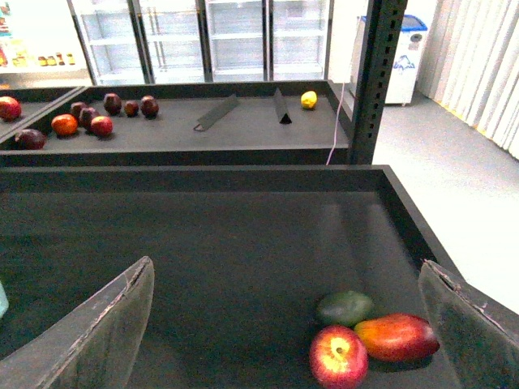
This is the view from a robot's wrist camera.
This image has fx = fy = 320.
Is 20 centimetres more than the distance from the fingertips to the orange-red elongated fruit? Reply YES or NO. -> NO
